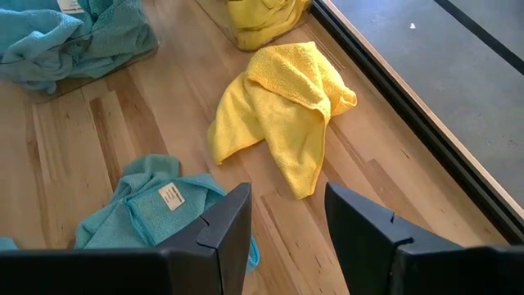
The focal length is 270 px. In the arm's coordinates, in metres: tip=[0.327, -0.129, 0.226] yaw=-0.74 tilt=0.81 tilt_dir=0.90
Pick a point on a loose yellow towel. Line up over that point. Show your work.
Loose yellow towel: pixel (282, 111)
Spot straight below the gripper: (290, 246)
Offset right in the image ≈ -0.007 m
Offset up in the image ≈ 0.177 m
Image right, in the arm's axes = (cos(yaw), sin(yaw)) = (cos(-0.74), sin(-0.74)) = (0.738, -0.674)
Image up, in the arm's axes = (-sin(yaw), cos(yaw)) = (0.674, 0.738)
Move = offset right * image right + offset up * image up = -0.007 * (0.738, -0.674) + 0.177 * (0.674, 0.738) = (0.114, 0.135) m
New position = tip + move = (0.327, -0.129) + (0.114, 0.135) = (0.441, 0.006) m
Length of the move = sqrt(0.114^2 + 0.135^2) = 0.177 m
Lined up already (within 0.02 m)? 0.177 >= 0.02, so no
